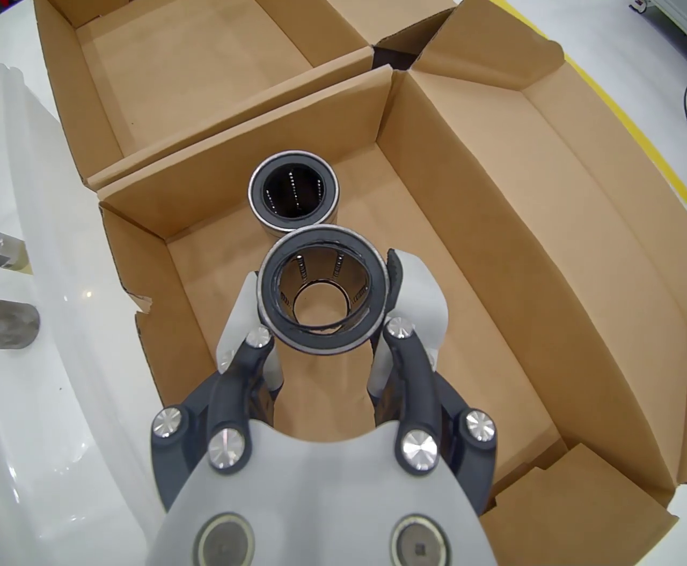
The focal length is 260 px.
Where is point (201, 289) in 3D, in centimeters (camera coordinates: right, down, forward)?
(-10.6, 1.2, 20.1)

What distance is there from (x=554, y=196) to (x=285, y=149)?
0.20 metres

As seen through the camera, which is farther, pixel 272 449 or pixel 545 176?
pixel 545 176

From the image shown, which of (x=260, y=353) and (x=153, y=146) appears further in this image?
(x=153, y=146)

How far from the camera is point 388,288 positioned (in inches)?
4.10

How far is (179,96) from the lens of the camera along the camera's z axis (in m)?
0.24

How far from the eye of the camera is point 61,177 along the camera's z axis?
0.22m

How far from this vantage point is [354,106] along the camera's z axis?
0.18 metres

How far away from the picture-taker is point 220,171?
17.7 centimetres

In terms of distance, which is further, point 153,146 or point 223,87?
point 223,87

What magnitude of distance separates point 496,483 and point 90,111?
0.44 meters

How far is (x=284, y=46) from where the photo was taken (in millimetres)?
256

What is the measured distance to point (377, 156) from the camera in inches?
9.00

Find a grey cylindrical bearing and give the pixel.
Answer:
[323, 292]

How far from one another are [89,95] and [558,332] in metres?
0.43

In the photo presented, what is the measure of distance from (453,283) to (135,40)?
16.47 inches

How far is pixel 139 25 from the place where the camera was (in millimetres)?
266

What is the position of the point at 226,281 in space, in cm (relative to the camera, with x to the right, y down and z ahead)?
(-8.6, 0.6, 20.3)
